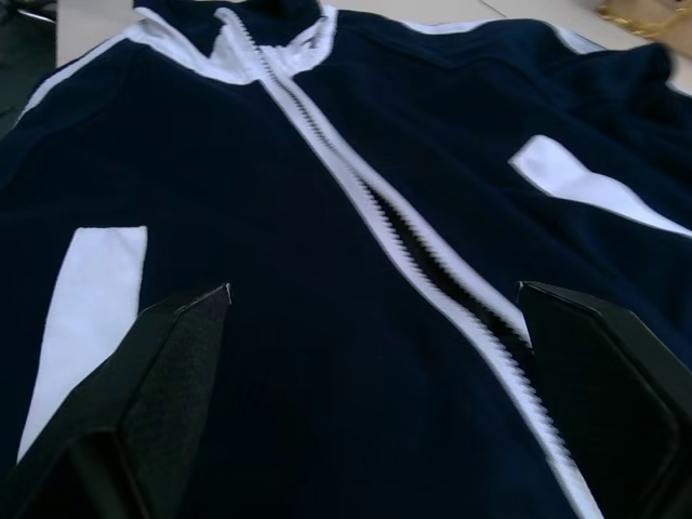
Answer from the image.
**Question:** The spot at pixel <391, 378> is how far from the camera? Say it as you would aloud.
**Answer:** Fourteen centimetres

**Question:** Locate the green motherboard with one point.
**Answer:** Green motherboard not found

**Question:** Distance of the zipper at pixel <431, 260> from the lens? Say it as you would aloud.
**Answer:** Eighteen centimetres

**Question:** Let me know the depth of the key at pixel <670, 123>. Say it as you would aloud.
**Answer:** No key in view

